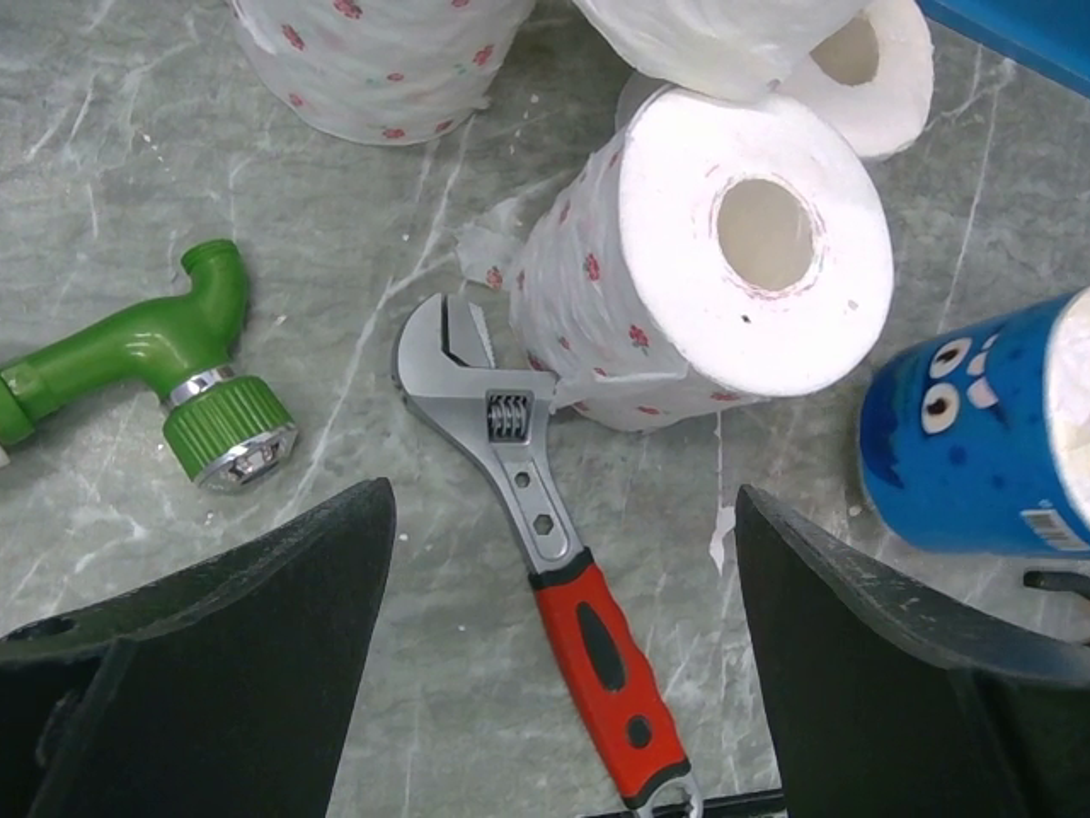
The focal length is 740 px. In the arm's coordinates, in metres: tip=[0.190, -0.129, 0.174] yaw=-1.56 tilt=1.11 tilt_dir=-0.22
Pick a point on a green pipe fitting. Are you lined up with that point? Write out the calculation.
Green pipe fitting: at (160, 345)
Going straight down, the gripper lands at: (402, 517)
Error right in the image ≈ -0.089 m
Error up in the image ≈ 0.055 m
Image right, in the arm's axes = (cos(yaw), sin(yaw)) = (cos(-1.56), sin(-1.56)) = (0.011, -1.000)
Image up, in the arm's axes = (-sin(yaw), cos(yaw)) = (1.000, 0.011)
Move = error right × image right + error up × image up = -0.089 × (0.011, -1.000) + 0.055 × (1.000, 0.011) = (0.054, 0.090) m
Goal = tip + move = (0.190, -0.129) + (0.054, 0.090) = (0.244, -0.039) m
Length of the move = √(0.054² + 0.090²) = 0.105 m
Lined up (within 0.02 m)? 0.105 ≥ 0.02, so no
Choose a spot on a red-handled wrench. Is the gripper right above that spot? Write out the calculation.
Red-handled wrench: at (481, 401)
Going straight down, the gripper lands at: (402, 517)
Error right in the image ≈ 0.027 m
Error up in the image ≈ 0.048 m
Image right, in the arm's axes = (cos(yaw), sin(yaw)) = (cos(-1.56), sin(-1.56)) = (0.011, -1.000)
Image up, in the arm's axes = (-sin(yaw), cos(yaw)) = (1.000, 0.011)
Move = error right × image right + error up × image up = 0.027 × (0.011, -1.000) + 0.048 × (1.000, 0.011) = (0.048, -0.026) m
Goal = tip + move = (0.190, -0.129) + (0.048, -0.026) = (0.238, -0.155) m
Length of the move = √(0.048² + (-0.026)²) = 0.055 m
Lined up (within 0.02 m)? 0.055 ≥ 0.02, so no
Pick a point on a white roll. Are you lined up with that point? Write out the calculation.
White roll: at (702, 288)
Going straight down, the gripper lands at: (402, 517)
Error right in the image ≈ 0.067 m
Error up in the image ≈ 0.070 m
Image right, in the arm's axes = (cos(yaw), sin(yaw)) = (cos(-1.56), sin(-1.56)) = (0.011, -1.000)
Image up, in the arm's axes = (-sin(yaw), cos(yaw)) = (1.000, 0.011)
Move = error right × image right + error up × image up = 0.067 × (0.011, -1.000) + 0.070 × (1.000, 0.011) = (0.071, -0.066) m
Goal = tip + move = (0.190, -0.129) + (0.071, -0.066) = (0.261, -0.195) m
Length of the move = √(0.071² + (-0.066)²) = 0.097 m
Lined up (within 0.02 m)? 0.097 ≥ 0.02, so no
